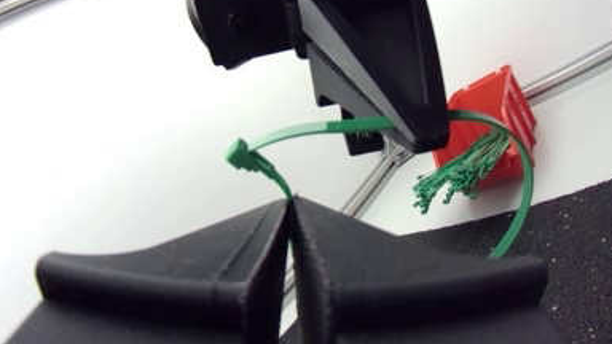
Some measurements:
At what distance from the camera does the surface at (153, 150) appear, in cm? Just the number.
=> 62.0
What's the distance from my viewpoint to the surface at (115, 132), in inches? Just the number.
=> 22.9
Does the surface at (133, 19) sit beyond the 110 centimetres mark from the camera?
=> no
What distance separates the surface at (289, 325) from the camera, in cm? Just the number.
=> 56.7
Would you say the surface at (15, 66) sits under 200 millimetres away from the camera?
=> no
